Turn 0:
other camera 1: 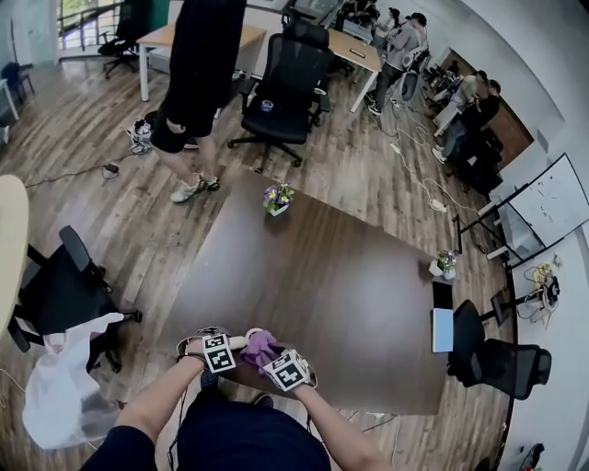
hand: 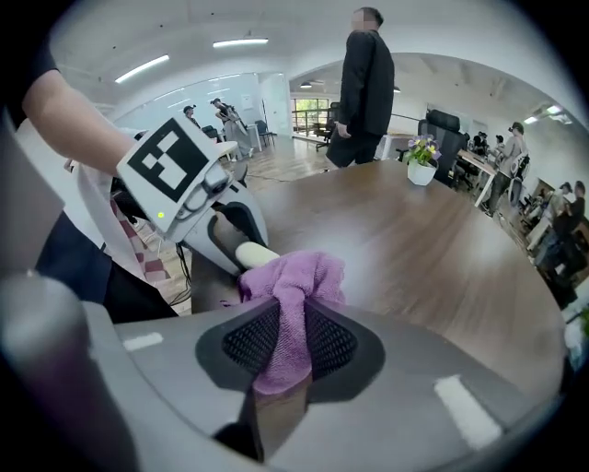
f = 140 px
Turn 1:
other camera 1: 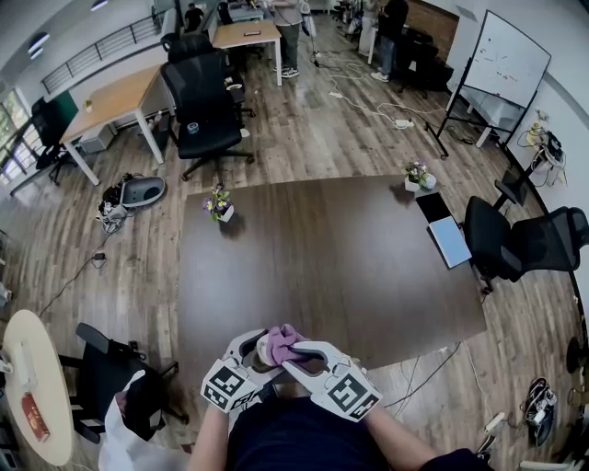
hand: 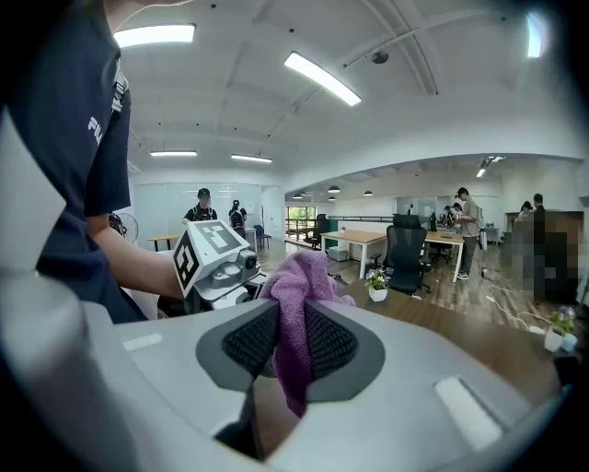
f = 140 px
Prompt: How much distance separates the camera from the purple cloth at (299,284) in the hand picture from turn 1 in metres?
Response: 0.10 m

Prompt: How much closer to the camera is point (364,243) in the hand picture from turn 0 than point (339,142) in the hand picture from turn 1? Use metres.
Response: 2.97 m

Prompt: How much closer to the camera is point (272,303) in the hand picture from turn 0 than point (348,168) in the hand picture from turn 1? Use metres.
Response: 3.03 m

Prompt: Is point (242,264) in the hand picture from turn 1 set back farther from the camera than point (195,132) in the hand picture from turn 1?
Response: No

